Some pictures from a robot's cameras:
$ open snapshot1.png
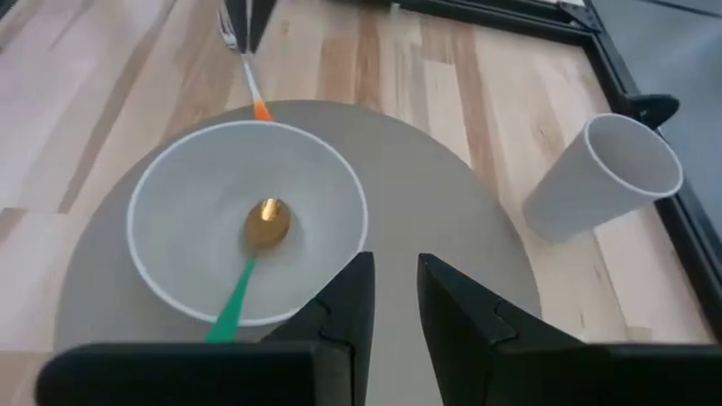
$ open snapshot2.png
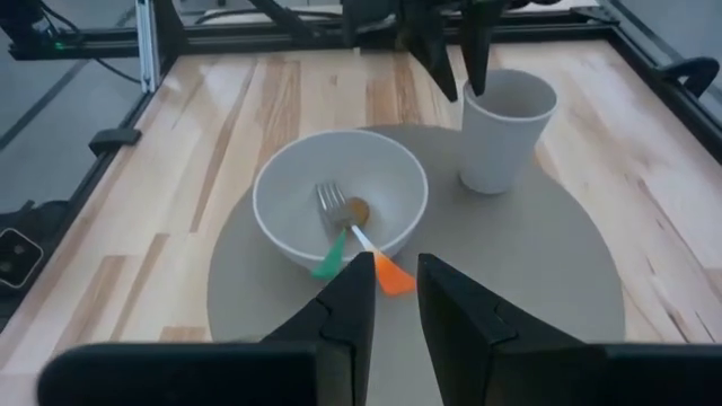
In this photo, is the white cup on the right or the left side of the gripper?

Right

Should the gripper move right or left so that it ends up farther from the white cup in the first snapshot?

Left

